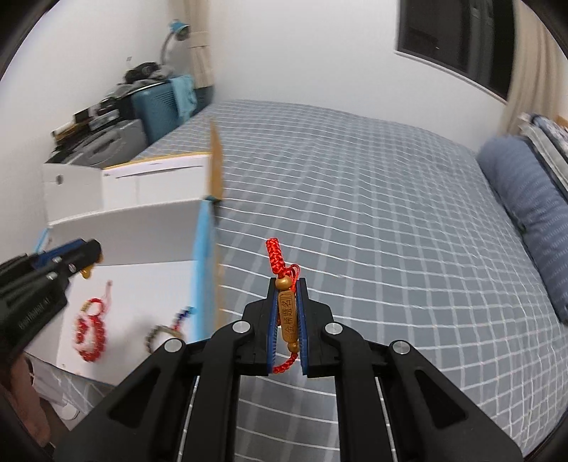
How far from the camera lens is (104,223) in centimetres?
24.4

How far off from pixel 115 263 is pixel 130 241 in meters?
0.08

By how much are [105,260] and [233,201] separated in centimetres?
30.3

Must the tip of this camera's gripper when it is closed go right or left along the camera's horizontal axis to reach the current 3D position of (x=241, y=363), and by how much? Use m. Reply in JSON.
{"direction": "left", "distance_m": 0.017}

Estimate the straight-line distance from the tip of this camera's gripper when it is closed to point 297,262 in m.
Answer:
0.22

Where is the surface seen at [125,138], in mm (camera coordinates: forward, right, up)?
(632, -654, 371)

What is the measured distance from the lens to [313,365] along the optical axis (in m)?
0.06

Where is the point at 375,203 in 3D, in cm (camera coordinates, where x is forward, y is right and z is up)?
(50.2, 20.8, 6.8)

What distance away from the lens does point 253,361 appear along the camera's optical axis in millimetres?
64

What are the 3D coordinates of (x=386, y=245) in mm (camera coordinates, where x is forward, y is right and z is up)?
(393, 188, -27)

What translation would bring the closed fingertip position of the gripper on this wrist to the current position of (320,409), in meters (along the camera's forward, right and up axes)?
(0.061, 0.034, -0.170)

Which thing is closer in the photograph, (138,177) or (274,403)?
(274,403)

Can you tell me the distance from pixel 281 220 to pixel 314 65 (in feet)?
2.97

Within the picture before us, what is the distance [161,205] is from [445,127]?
1252 millimetres

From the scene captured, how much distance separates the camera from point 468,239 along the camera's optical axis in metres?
0.42

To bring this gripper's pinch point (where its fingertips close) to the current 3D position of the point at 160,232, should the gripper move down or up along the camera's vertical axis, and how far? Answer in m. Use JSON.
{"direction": "up", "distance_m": 0.034}

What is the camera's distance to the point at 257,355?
0.07 metres

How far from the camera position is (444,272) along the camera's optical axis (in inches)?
13.39

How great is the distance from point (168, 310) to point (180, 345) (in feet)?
0.83

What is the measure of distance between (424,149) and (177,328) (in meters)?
1.02

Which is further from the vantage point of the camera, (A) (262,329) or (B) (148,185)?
(B) (148,185)

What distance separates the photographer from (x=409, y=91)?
79.5cm

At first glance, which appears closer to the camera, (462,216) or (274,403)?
(274,403)

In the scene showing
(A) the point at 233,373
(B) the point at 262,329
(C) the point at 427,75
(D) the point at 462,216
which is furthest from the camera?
(C) the point at 427,75

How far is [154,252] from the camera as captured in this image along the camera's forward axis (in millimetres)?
307

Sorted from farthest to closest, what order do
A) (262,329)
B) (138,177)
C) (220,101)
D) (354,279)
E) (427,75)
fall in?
1. (220,101)
2. (427,75)
3. (138,177)
4. (354,279)
5. (262,329)

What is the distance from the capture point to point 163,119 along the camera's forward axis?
786 millimetres
